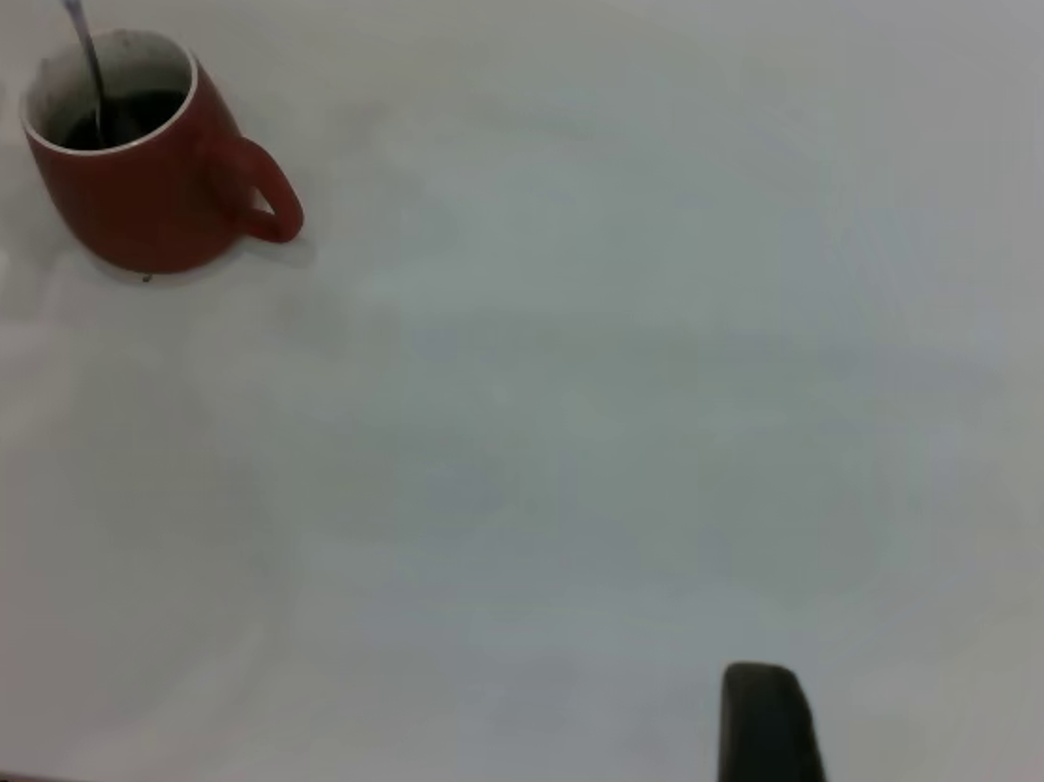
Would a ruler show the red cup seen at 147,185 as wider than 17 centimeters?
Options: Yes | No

No

